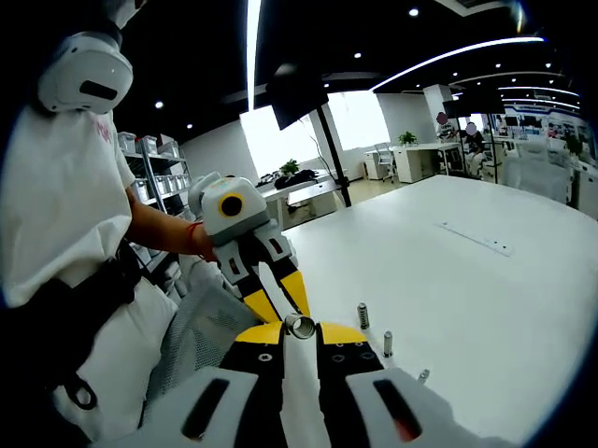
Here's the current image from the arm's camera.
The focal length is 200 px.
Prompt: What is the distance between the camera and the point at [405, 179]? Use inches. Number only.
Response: 141

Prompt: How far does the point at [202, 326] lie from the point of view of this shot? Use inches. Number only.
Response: 11

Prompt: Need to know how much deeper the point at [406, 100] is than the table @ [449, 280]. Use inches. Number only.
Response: 164

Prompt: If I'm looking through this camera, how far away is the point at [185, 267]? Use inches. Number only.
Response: 36

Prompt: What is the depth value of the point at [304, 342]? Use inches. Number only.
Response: 13

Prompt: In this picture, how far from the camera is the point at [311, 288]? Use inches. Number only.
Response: 18

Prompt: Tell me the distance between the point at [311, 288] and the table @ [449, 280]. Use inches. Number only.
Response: 13

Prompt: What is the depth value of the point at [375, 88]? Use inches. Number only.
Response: 163

